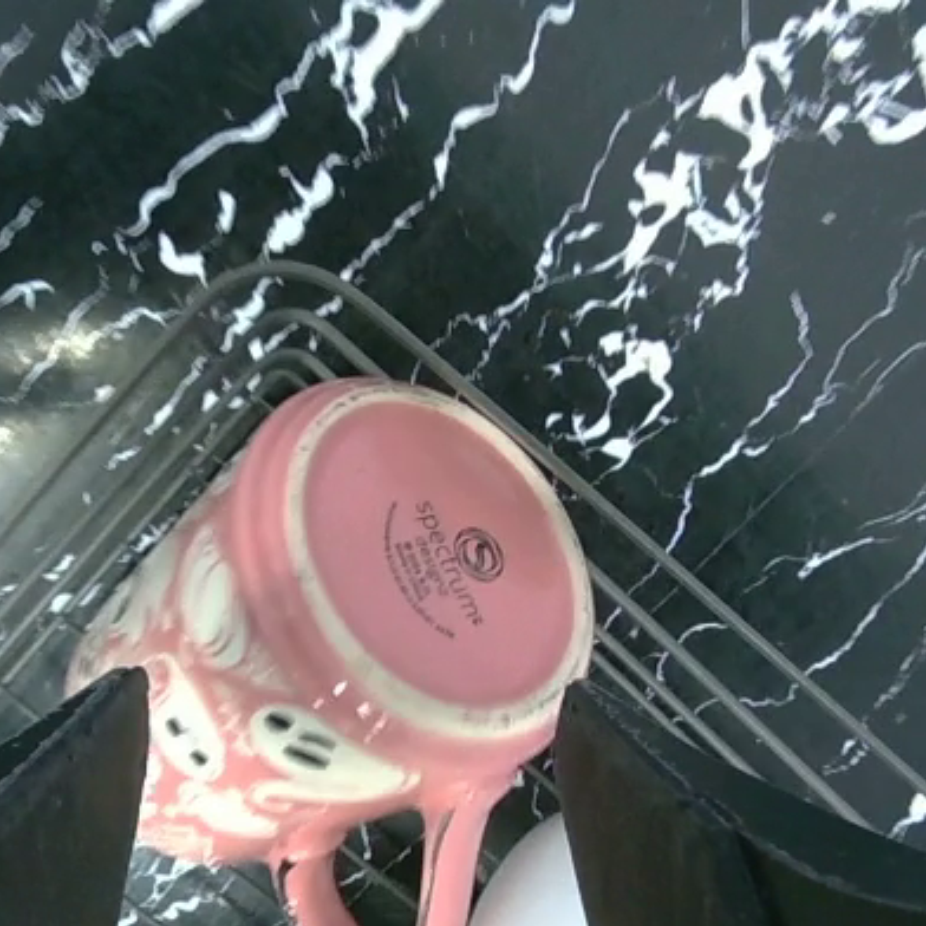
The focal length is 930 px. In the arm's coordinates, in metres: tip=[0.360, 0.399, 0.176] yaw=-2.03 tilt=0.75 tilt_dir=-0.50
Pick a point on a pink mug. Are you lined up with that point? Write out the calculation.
Pink mug: at (357, 627)
Going straight down, the gripper lands at: (341, 678)
Offset right in the image ≈ 0.004 m
Offset up in the image ≈ 0.008 m
Image right, in the arm's axes = (cos(yaw), sin(yaw)) = (cos(-2.03), sin(-2.03)) = (-0.443, -0.896)
Image up, in the arm's axes = (-sin(yaw), cos(yaw)) = (0.896, -0.443)
Move = offset right × image right + offset up × image up = 0.004 × (-0.443, -0.896) + 0.008 × (0.896, -0.443) = (0.005, -0.007) m
New position = tip + move = (0.360, 0.399) + (0.005, -0.007) = (0.365, 0.392) m
Length of the move = √(0.005² + (-0.007)²) = 0.009 m
Lined up (within 0.02 m)? 0.009 < 0.02, so yes
